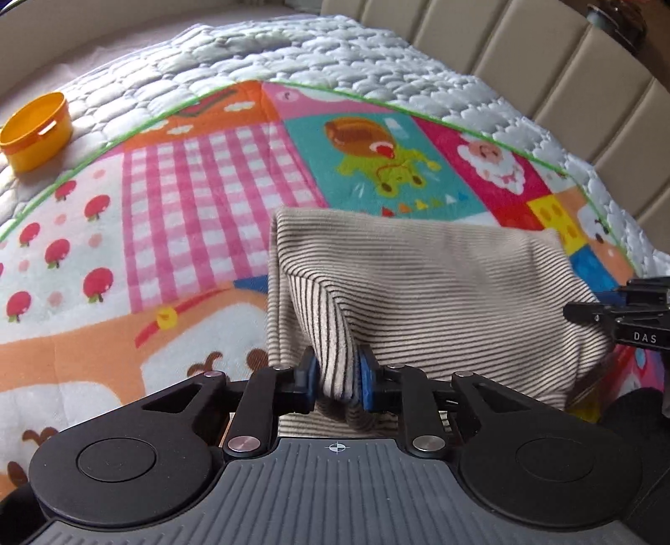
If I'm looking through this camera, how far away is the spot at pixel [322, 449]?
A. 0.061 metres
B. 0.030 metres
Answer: A
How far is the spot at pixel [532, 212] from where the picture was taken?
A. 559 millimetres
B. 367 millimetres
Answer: B
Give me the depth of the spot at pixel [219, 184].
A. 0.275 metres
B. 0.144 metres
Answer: A
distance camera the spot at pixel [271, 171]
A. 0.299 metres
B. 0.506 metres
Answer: A
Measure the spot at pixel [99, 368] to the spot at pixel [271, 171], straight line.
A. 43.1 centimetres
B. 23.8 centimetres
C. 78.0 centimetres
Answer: B
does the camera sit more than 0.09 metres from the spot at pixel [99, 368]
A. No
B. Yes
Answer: B
